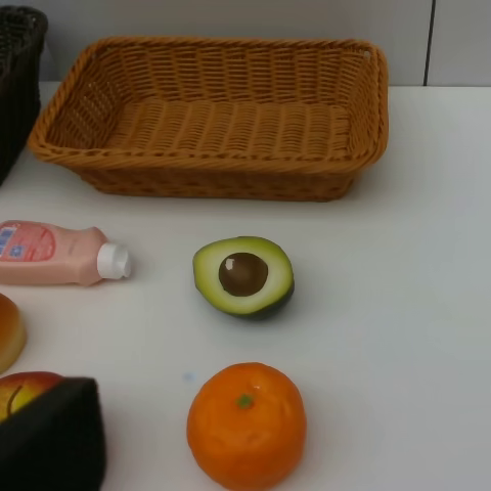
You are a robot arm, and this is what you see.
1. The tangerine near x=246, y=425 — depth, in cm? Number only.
35.0
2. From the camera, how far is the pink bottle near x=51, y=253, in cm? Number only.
47.5
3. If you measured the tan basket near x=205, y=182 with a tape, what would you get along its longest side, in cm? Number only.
29.4
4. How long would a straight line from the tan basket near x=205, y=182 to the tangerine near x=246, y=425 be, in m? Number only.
0.238
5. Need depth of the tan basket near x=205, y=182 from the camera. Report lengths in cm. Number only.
52.0
